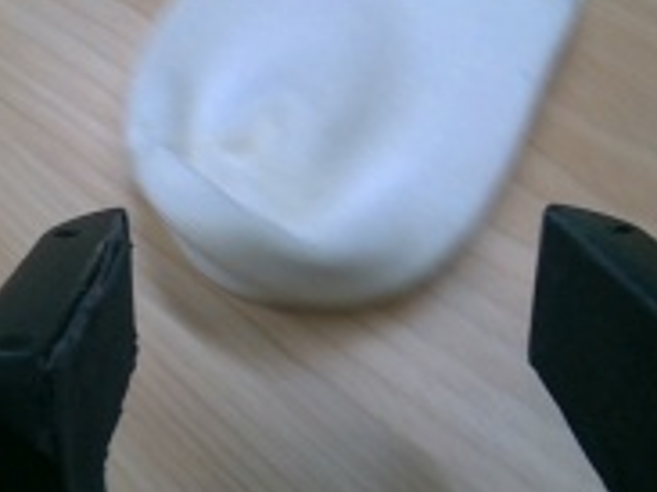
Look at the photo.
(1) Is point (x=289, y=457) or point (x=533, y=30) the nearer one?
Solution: point (x=289, y=457)
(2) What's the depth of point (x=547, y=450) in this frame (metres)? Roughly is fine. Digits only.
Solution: 0.13
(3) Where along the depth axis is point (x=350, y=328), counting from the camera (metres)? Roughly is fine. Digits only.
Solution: 0.14
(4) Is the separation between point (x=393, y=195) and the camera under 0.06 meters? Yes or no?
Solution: no
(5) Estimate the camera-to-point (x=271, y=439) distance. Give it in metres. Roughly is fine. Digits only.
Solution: 0.13
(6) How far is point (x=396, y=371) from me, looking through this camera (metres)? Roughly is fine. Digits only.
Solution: 0.14
